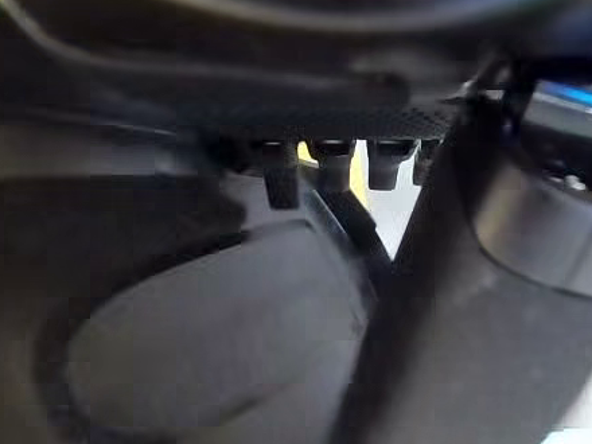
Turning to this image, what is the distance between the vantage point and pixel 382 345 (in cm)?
7.2

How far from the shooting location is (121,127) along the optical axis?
126 mm

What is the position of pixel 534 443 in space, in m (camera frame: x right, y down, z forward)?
(0.043, 0.040, 0.069)

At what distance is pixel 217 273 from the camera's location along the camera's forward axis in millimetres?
143

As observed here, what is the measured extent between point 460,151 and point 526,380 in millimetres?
39

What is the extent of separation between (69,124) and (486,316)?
111 mm

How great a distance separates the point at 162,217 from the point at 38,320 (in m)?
0.040

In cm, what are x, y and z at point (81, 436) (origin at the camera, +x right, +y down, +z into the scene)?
(-4.8, 5.0, 10.6)

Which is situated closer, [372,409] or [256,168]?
[372,409]

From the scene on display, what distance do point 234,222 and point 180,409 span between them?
0.061 metres

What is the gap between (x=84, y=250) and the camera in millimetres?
113

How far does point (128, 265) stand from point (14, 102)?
4.7 cm

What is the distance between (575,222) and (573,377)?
0.029 metres

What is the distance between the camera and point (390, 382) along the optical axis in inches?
2.85

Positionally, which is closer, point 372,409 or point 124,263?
point 372,409

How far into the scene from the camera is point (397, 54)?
0.168ft

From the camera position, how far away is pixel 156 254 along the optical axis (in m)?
0.127

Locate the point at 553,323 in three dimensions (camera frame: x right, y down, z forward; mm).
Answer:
(38, 15, 56)

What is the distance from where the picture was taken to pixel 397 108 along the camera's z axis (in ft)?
0.213

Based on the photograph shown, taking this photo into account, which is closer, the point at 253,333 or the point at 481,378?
the point at 481,378

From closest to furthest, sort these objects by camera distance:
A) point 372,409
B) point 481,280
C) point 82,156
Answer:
point 481,280 < point 372,409 < point 82,156

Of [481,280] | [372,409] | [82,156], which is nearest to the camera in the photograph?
[481,280]

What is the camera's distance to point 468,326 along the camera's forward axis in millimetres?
60
